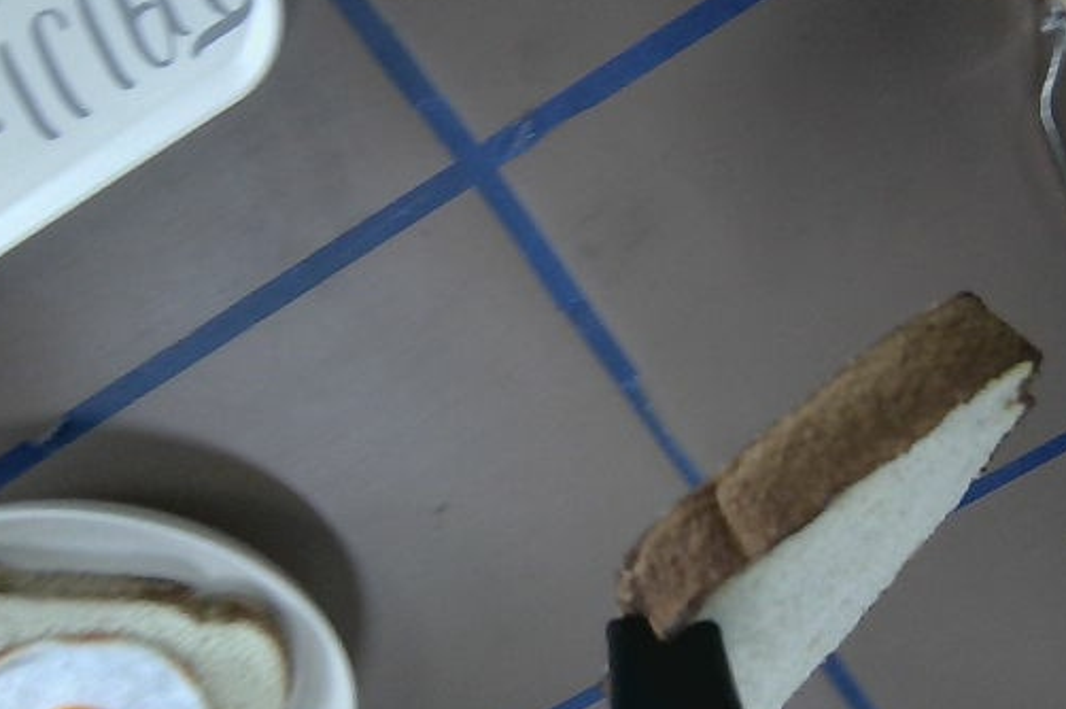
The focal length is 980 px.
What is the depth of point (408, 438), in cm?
36.8
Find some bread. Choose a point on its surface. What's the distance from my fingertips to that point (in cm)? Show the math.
Where the fingertips would meet: pixel (664, 687), depth ≈ 16.0 cm
Bread: pixel (786, 546), depth ≈ 15.0 cm
Ahead = object depth - fingertip depth = 15.0 - 16.0 = -1.0 cm
Right of the fingertips ≈ 1.8 cm
Down from the fingertips ≈ -2.5 cm
Distance = √(ahead² + right² + down²) = √((-1.0)² + 1.8² + (-2.5)²) = 3.2 cm
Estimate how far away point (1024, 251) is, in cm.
36.7
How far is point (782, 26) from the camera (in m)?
0.31
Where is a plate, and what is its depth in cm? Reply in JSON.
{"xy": [56, 535], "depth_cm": 35.3}
